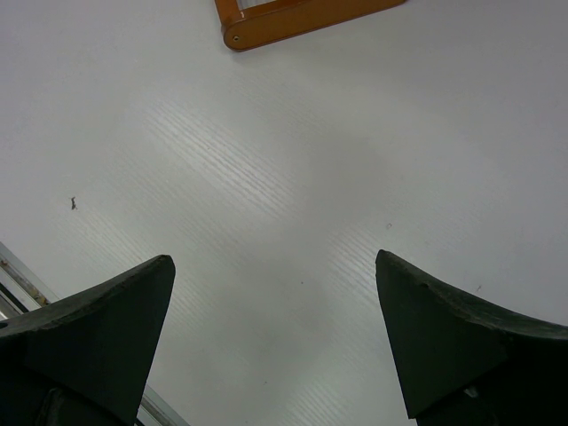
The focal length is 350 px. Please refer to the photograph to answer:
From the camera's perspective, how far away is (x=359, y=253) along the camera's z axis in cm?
30.4

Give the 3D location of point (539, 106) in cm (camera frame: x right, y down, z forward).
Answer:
(23.1, -9.9, 31.7)

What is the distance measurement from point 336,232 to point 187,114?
180 mm

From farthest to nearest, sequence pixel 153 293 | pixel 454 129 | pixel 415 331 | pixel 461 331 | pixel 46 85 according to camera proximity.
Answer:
pixel 46 85, pixel 454 129, pixel 153 293, pixel 415 331, pixel 461 331

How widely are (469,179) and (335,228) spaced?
126mm

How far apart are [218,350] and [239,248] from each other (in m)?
0.088

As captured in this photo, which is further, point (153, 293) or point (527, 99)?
point (527, 99)

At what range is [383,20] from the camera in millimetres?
340

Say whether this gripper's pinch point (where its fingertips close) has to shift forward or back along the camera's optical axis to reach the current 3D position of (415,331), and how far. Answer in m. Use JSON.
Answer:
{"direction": "back", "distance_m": 0.046}

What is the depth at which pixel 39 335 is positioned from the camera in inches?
2.71

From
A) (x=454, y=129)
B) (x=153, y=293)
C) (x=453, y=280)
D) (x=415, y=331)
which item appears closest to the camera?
(x=415, y=331)

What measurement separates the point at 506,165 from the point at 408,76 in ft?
0.392

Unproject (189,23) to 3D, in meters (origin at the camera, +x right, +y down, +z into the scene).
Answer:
(-0.097, -0.194, 0.352)

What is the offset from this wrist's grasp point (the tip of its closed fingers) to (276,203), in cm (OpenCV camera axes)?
(-0.3, -3.0, 16.7)

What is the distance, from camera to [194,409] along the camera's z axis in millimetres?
291

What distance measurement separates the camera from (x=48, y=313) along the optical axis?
85 millimetres

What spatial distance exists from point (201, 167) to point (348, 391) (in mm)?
233

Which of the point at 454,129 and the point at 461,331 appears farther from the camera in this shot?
the point at 454,129

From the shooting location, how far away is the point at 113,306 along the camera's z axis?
9.7cm

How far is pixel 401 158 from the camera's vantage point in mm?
316

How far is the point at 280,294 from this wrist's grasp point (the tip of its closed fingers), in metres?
0.161

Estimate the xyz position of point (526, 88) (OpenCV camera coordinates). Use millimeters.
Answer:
(223, -118, 320)

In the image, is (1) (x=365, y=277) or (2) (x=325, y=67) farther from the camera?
(2) (x=325, y=67)

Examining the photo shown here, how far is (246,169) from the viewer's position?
0.323m

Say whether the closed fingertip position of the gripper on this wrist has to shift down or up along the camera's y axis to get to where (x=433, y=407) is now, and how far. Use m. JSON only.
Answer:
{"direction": "down", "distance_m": 0.032}

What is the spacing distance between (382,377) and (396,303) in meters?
0.200

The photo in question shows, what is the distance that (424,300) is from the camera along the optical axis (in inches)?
3.76
